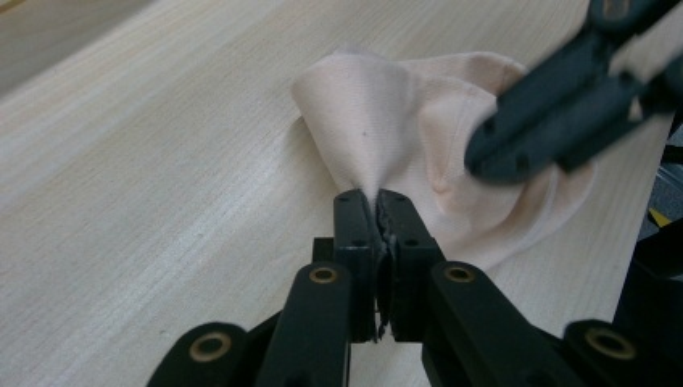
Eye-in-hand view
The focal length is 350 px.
- estimated 3D distance, the spot at (551, 218) to the cloth at (387, 137) (inches): 3.6
- camera range to the spot at (60, 334) (inches): 3.8
- the cloth at (387, 137) distance from lens (inches): 4.1
- camera range to the spot at (150, 266) (inches): 4.2
- distance from camera to the spot at (158, 131) (inches): 4.9
- estimated depth of the spot at (63, 60) (inches): 5.0
- the spot at (551, 218) depth (from camera) (inches): 5.8
